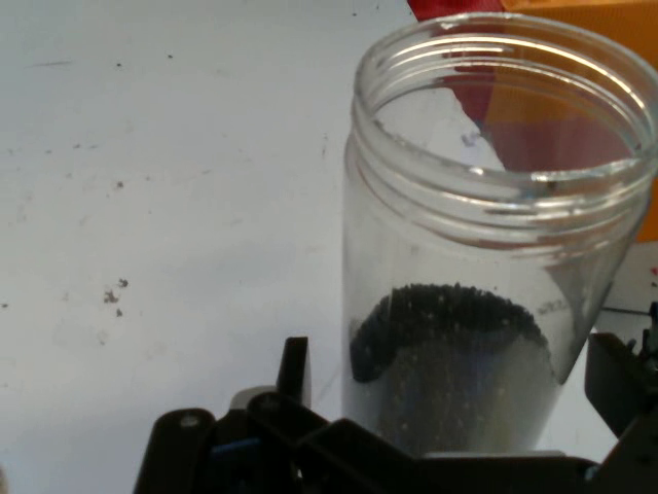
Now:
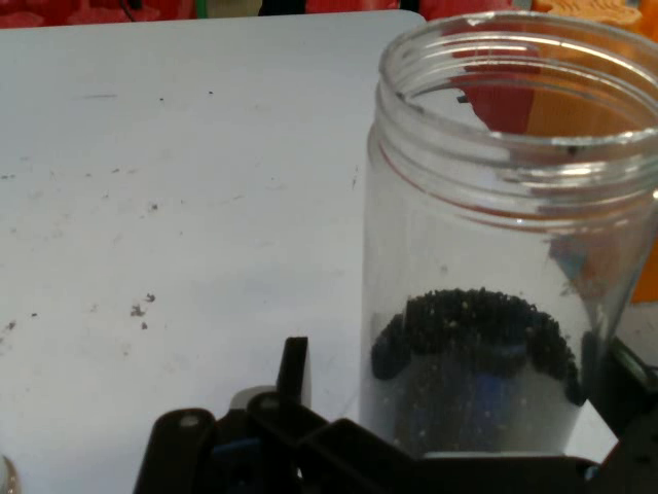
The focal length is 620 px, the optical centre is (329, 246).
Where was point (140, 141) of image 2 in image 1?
[100, 113]
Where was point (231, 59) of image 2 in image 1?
[190, 18]
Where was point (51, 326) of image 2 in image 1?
[23, 317]
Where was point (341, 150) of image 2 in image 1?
[310, 117]
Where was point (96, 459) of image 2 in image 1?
[79, 452]
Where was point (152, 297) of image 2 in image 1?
[125, 283]
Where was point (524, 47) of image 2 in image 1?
[498, 49]
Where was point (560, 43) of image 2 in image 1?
[535, 45]
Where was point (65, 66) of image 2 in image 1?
[15, 31]
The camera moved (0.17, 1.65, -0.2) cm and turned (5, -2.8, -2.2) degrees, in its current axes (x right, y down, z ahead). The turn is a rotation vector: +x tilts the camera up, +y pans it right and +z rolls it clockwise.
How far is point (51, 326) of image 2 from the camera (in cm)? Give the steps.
Same point in image 1: (23, 317)
Lens distortion: small
Corrected for the turn = (23, 317) rotated by (-5, 2.8, 2.2) degrees = (53, 359)
Shift in y = 359 - 326 = 33 px
Pixels from centre = 359 - 246 = 113 px
Depth = (focal length · move down - pixels from centre · move ahead) / shift = (620 · 1.65 - 113 · (-0.2)) / 33 = (1023 - (-22.6)) / 33 = 1045.6 / 33 = 31.7 cm
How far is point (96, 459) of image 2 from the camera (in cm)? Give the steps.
Same point in image 1: (79, 452)
Lens distortion: small
Corrected for the turn = (79, 452) rotated by (-5, 2.8, 2.2) degrees = (97, 500)
Shift in y = 500 - 459 = 41 px
Pixels from centre = 500 - 246 = 254 px
Depth = (focal length · move down - pixels from centre · move ahead) / shift = (620 · 1.65 - 254 · (-0.2)) / 41 = (1023 - (-50.8)) / 41 = 1073.8 / 41 = 26.2 cm
